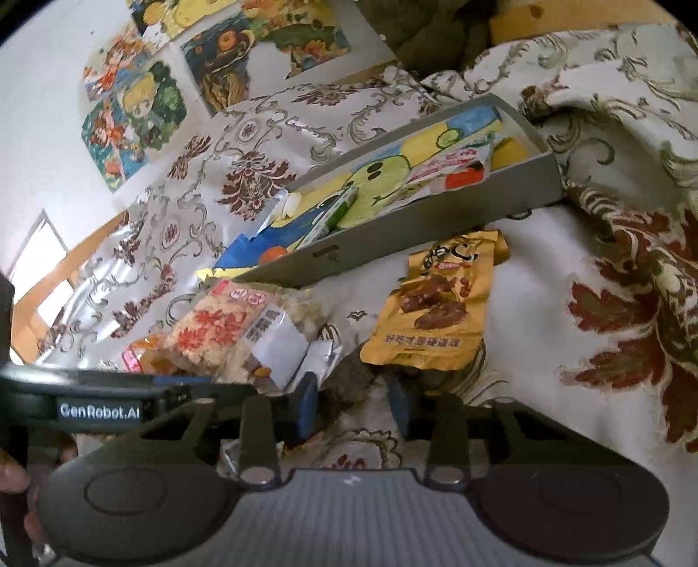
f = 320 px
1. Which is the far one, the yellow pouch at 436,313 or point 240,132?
My answer is point 240,132.
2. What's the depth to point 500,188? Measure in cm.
It's 18.6 cm away.
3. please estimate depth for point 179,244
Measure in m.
0.539 m, roughly.
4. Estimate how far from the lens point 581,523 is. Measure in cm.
Estimated at 3.5 cm.
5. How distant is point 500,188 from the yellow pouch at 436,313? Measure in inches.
Straight line: 3.8 in.
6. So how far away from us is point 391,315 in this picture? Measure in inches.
Approximately 7.2 in.
